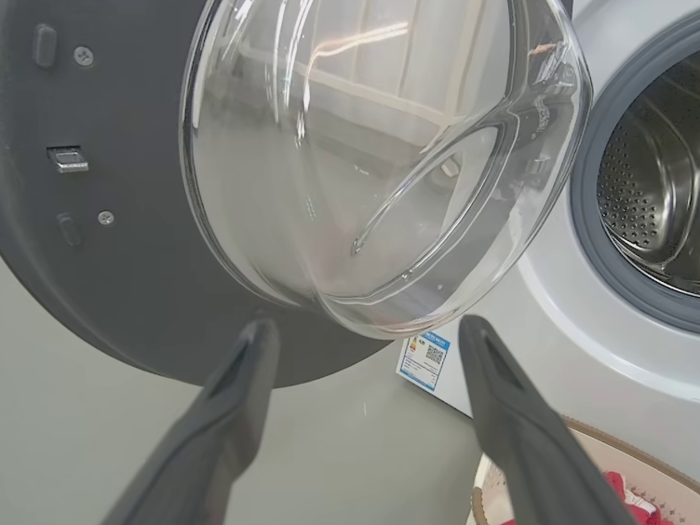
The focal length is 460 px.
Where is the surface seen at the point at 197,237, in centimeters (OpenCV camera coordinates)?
(-8.3, -1.4, 25.5)

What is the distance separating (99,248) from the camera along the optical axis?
0.24m

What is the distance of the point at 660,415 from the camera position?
521mm

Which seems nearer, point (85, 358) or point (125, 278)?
point (125, 278)

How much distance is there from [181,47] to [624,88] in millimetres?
430

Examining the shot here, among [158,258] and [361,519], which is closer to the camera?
[158,258]

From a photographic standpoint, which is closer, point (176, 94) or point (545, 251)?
point (176, 94)

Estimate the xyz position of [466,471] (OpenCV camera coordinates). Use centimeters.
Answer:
(16.6, 29.7, 61.4)

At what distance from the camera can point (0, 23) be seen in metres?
0.19

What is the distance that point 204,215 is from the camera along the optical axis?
248mm

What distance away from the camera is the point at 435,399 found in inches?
28.12

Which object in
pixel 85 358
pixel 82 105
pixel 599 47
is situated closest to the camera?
pixel 82 105

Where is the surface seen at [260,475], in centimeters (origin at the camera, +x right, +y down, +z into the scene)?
(-11.2, 26.6, 55.9)

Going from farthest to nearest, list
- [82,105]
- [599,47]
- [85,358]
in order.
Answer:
[85,358], [599,47], [82,105]

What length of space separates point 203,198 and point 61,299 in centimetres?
8.9

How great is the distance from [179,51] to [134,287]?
12.2cm

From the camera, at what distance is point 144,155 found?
23.3 cm

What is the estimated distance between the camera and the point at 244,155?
0.24 meters

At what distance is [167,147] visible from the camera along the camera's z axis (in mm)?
233

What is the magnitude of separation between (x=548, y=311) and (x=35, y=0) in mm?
601

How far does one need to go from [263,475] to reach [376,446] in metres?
0.16

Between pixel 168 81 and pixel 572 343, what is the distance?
56.8cm

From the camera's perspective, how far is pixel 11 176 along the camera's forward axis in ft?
0.70
